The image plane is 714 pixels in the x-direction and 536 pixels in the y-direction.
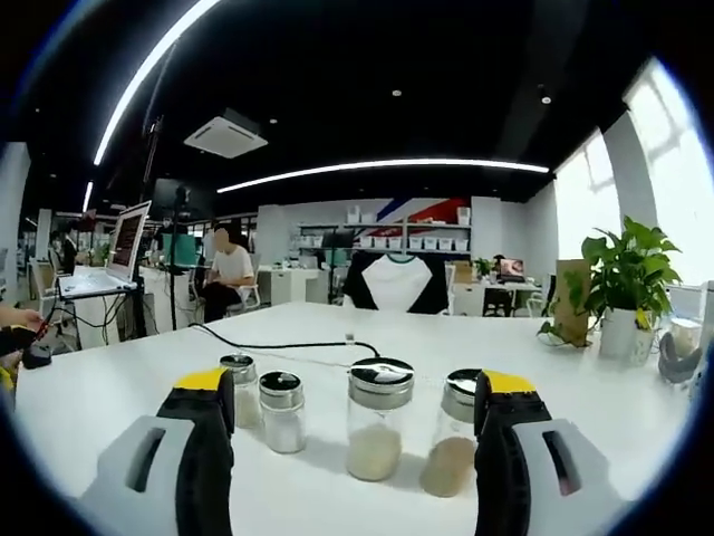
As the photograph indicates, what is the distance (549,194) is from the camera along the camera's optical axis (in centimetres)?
288.4

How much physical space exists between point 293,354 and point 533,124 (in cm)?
328.3

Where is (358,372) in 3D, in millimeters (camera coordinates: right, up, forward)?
(3, -82, 173)

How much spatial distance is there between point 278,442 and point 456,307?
8.462 ft

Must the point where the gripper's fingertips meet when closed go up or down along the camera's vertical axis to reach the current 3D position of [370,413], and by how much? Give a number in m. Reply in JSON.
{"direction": "down", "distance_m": 0.057}

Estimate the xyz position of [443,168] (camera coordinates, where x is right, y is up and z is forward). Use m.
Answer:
(1.599, 1.793, 3.771)

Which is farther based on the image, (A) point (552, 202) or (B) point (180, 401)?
(A) point (552, 202)

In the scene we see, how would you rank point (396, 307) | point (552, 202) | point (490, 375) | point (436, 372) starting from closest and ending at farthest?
point (490, 375)
point (436, 372)
point (396, 307)
point (552, 202)

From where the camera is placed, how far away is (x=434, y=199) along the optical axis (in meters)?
4.715

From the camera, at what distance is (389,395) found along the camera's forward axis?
0.502 ft

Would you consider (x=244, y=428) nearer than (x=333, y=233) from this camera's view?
Yes

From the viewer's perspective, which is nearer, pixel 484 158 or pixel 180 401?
pixel 180 401

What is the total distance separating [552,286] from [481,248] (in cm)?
346.7

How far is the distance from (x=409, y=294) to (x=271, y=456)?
2.957 feet

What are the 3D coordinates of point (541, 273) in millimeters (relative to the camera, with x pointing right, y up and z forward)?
(3351, -96, 3255)

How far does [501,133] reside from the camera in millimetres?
2258

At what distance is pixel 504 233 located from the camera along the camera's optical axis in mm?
4149

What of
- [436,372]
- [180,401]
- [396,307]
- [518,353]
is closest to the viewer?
[180,401]

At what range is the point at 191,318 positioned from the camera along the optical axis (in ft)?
5.895

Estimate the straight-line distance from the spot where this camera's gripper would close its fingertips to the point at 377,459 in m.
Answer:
0.120

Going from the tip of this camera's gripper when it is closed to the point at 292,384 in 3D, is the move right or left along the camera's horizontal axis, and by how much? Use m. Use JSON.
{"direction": "left", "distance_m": 0.071}

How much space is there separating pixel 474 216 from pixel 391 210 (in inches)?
71.58

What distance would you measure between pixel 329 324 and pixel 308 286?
10.267 feet

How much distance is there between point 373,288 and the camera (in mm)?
1067

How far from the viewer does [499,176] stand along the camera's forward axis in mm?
3640

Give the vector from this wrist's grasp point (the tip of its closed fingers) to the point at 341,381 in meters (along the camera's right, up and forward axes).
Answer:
(-0.033, -0.142, 0.249)

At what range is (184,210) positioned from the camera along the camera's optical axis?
153.1 cm
